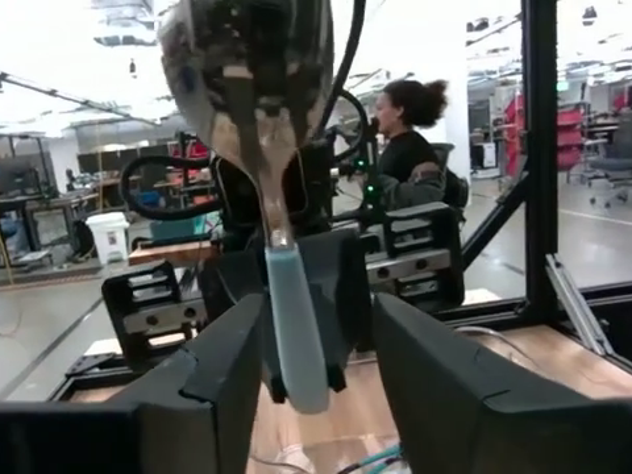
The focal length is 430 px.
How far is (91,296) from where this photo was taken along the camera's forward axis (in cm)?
381.8

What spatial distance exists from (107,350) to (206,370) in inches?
29.12

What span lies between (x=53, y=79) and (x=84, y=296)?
2.470 meters

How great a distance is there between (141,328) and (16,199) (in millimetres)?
5509

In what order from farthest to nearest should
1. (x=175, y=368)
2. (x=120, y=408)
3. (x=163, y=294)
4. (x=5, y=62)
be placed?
(x=5, y=62)
(x=163, y=294)
(x=175, y=368)
(x=120, y=408)

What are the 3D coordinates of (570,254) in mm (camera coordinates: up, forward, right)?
(-140, 3473, 1984)

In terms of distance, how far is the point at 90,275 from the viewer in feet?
14.833

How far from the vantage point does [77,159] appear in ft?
16.046

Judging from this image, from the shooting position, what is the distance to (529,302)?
68.0cm

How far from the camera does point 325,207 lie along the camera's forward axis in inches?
9.55

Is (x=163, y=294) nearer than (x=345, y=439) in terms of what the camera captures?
Yes

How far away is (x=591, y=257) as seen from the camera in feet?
11.011

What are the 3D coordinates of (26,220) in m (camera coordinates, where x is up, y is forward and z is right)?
(0.196, 4.765, -3.420)

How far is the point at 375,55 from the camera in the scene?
485.0 centimetres

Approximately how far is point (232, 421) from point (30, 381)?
2.995 meters

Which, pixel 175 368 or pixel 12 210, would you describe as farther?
pixel 12 210

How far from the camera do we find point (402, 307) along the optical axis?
0.324 feet

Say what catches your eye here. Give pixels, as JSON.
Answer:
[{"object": "silver bowl", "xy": [245, 66]}, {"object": "light-blue handle", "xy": [296, 323]}]
